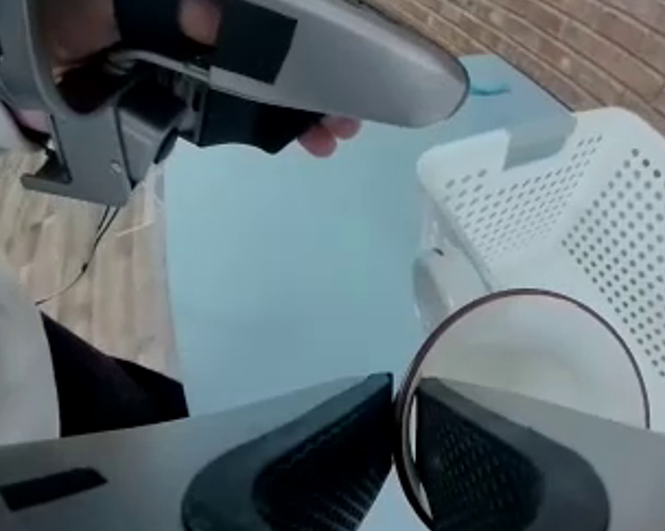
point (x=171, y=175) depth from viewpoint - 509mm.
nearest to cam (point (x=471, y=158)|point (x=383, y=175)) - Point (x=471, y=158).
further back: point (x=502, y=232) or point (x=287, y=164) - Point (x=287, y=164).
depth reading for point (x=270, y=241) - 434mm.
point (x=202, y=178) camera distance - 501mm.
